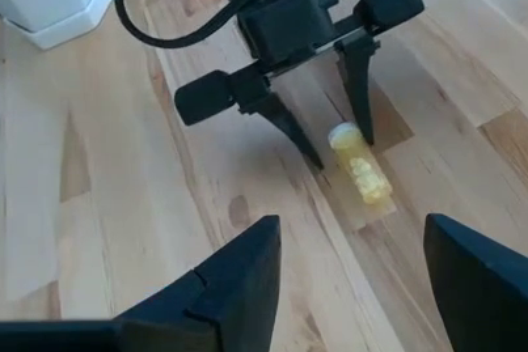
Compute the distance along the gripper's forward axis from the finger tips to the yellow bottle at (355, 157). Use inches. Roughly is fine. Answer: ~9 inches
